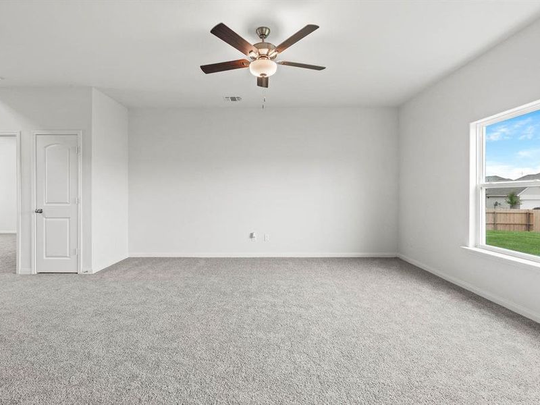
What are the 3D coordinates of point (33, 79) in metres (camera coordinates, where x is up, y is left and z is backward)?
(1.75, 3.38, -3.93)

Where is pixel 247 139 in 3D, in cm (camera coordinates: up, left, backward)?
(122, 45, -547)

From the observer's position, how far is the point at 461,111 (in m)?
3.77

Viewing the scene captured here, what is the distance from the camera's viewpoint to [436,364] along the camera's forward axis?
1996 mm

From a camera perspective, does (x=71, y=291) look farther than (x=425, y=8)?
Yes

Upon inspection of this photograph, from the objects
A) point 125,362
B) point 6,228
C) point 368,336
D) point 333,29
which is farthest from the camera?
point 6,228

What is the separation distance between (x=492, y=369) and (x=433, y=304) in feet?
3.95

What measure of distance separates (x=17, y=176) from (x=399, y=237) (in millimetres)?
6521

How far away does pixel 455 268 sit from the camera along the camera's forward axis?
3886 mm

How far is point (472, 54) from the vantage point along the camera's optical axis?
3359 millimetres

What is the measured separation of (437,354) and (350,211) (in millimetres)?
3532

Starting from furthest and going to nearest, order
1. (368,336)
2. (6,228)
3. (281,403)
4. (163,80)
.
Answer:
(6,228) > (163,80) > (368,336) > (281,403)

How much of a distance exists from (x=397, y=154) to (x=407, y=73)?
1.90 meters

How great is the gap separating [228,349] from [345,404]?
92 centimetres

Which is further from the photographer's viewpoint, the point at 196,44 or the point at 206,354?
the point at 196,44

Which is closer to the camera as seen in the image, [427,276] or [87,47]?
[87,47]

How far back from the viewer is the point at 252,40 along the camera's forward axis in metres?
3.01

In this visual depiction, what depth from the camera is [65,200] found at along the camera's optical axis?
13.9 feet

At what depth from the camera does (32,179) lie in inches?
165

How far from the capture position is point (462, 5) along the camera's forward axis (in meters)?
2.49

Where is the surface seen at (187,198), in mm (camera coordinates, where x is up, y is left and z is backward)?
(83, 1613, -5441)

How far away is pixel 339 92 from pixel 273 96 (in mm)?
1084

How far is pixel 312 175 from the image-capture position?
549 centimetres
